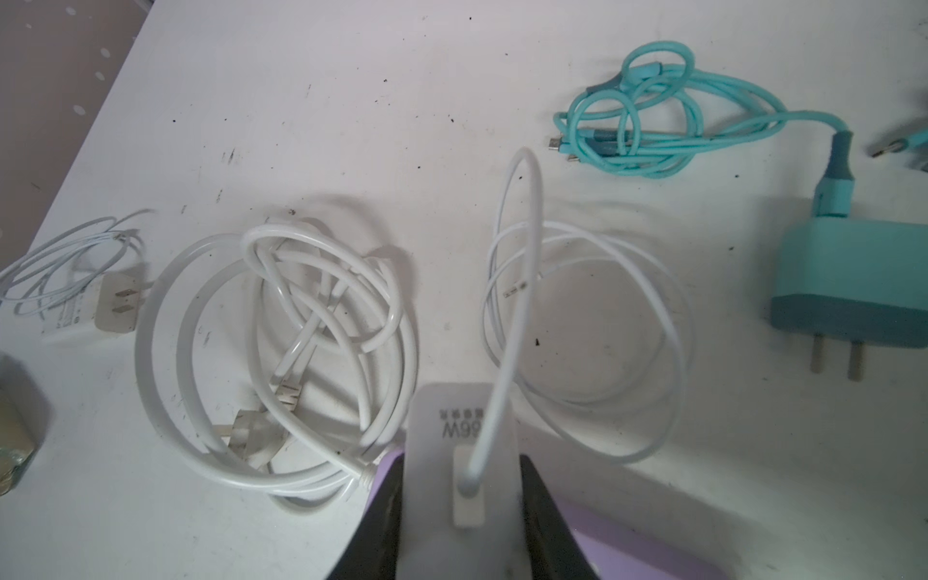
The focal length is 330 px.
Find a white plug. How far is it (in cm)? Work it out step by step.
Position in the image: (98, 315)
Opposite edges: (84, 288), (97, 339)
Apparent size = sqrt((97 - 84)**2 + (339 - 288)**2) = 53 px
True size ~ 3.9 cm
Depth = focal length * true size / apparent size = 330 * 3.9 / 53 = 24.3 cm
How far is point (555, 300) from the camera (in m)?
0.19
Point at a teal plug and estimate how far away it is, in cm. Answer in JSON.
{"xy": [833, 286], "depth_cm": 13.2}
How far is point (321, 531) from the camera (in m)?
0.19
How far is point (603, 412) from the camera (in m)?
0.17
